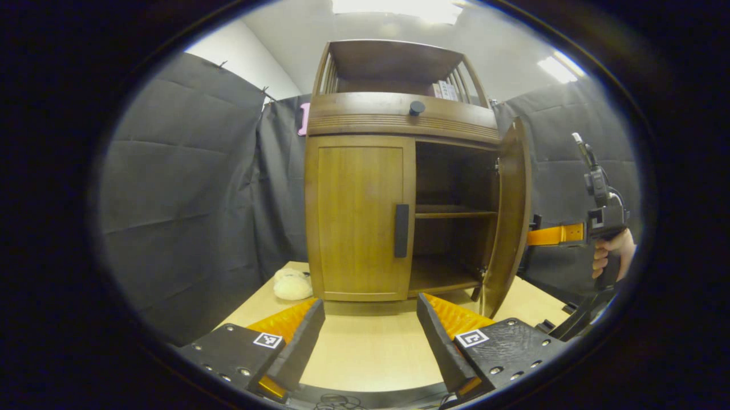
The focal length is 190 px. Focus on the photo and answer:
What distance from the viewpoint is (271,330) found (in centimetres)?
8.3

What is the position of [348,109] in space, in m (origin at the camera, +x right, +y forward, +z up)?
(-0.040, 0.395, 0.282)

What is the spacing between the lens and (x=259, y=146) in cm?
109.7

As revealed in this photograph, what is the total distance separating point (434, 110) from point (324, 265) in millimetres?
550

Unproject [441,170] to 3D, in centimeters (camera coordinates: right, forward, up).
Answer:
(33.2, 72.0, 18.3)

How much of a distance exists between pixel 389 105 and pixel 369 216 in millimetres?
322

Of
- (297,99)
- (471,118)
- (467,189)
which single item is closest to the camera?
(471,118)

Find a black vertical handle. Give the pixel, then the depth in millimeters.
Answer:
(401, 231), 411 millimeters

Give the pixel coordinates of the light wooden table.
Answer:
(365,353)

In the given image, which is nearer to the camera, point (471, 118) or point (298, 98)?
point (471, 118)

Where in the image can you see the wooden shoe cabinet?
(400, 116)

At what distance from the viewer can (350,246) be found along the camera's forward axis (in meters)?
0.445

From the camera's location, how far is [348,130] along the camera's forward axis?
0.400m

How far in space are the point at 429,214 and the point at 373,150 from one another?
22.5cm

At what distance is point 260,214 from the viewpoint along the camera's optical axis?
1.089 meters

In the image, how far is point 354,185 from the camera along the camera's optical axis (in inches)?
16.62

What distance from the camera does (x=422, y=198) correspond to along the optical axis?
73.2 cm

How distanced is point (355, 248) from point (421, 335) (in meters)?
0.364

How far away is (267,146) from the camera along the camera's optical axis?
1.087 meters

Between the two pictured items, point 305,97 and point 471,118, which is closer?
point 471,118

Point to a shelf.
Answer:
(453, 213)
